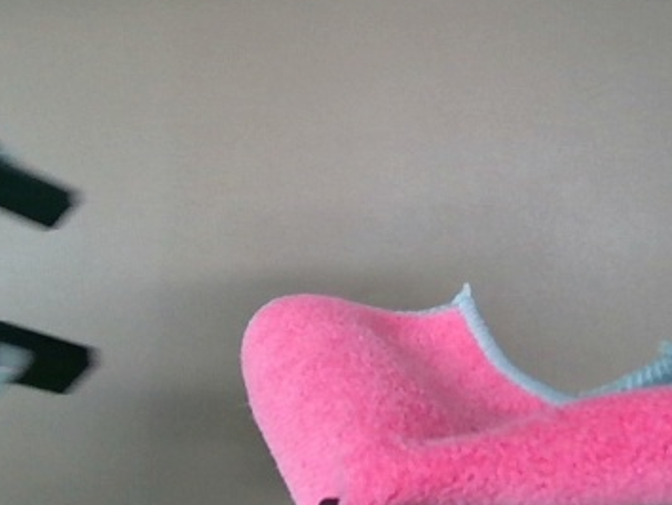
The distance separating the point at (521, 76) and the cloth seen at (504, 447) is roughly 0.389 metres.
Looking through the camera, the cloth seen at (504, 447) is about 0.159 metres away.
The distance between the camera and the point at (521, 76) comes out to 0.499 metres.
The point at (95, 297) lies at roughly 0.631 metres from the camera.
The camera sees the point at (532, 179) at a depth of 0.487 metres.
